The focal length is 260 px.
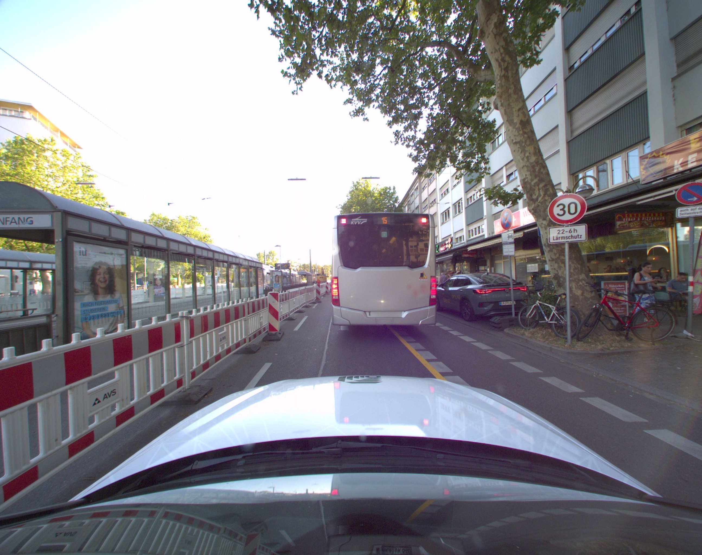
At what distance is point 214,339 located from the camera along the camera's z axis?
4207 mm

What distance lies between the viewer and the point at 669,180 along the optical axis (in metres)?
6.47

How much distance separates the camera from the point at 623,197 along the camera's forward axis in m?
7.88

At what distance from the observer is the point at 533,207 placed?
5.68 m

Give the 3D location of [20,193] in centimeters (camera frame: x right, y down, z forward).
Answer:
(-554, -135, 434)

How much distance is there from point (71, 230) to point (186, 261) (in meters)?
6.74

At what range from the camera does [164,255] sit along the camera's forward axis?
8748mm

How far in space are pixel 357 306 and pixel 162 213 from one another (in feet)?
13.7

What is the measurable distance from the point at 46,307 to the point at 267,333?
15.6 meters

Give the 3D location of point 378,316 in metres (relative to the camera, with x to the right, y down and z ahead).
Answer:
(0.53, 0.93, 6.20)

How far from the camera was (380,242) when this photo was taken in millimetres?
6215

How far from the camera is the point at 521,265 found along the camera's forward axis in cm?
1643

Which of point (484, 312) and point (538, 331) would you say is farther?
point (484, 312)

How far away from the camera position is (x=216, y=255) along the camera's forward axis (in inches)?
399

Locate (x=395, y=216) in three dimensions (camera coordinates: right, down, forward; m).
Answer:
(0.94, -1.40, 6.24)

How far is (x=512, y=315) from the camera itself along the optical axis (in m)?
7.42

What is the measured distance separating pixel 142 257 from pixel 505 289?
338 inches

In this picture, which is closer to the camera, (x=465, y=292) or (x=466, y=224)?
(x=465, y=292)

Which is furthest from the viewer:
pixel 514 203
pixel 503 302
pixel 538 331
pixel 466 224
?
pixel 466 224

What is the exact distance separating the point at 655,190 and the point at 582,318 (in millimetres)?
4820

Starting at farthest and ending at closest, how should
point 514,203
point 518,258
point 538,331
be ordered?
point 518,258
point 514,203
point 538,331

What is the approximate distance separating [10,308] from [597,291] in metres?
22.1

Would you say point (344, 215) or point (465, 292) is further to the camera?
point (465, 292)
